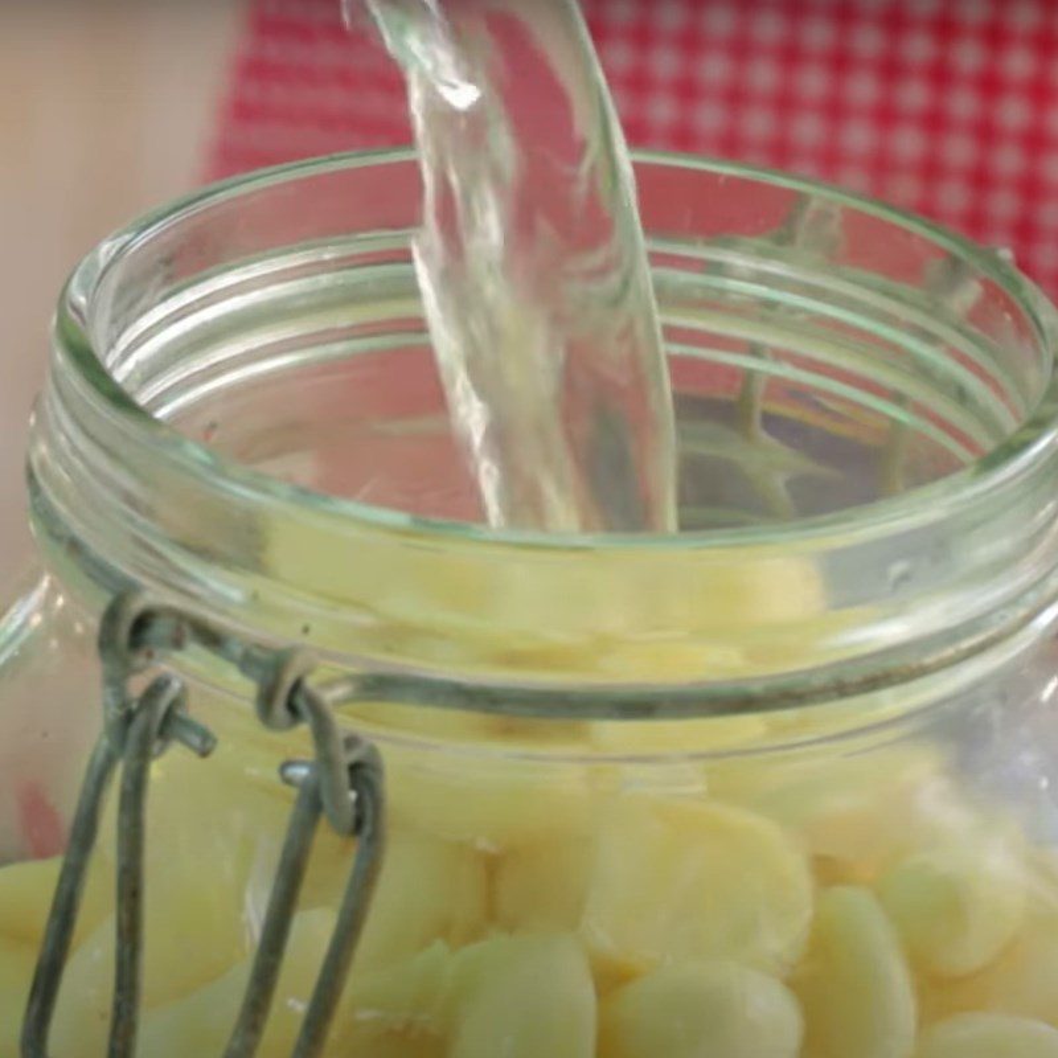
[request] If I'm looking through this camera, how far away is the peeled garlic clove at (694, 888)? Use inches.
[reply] It's 11.8 inches away.
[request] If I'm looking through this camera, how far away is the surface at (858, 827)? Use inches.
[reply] It's 12.2 inches away.
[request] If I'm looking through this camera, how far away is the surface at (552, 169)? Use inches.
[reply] It's 14.6 inches away.
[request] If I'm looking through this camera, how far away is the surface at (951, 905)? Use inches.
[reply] It's 12.0 inches away.
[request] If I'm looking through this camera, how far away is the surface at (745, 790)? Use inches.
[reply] It's 12.1 inches away.
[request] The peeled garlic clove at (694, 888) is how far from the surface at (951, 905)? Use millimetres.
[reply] Close to 24 millimetres.
